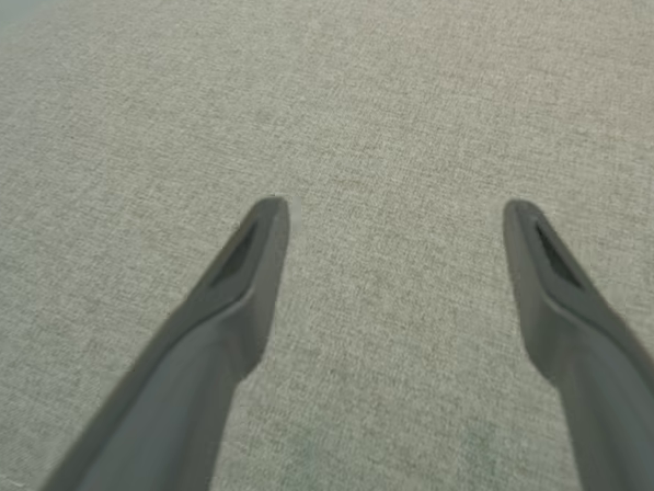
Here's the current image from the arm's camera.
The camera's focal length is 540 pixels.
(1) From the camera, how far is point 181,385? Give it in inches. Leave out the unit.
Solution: 2.9
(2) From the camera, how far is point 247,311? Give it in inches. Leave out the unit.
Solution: 3.3
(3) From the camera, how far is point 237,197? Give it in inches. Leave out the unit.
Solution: 8.1
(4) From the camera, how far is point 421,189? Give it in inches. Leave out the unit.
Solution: 7.8
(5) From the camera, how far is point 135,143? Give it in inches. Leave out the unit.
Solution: 9.0
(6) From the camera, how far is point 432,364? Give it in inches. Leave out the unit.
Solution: 6.5
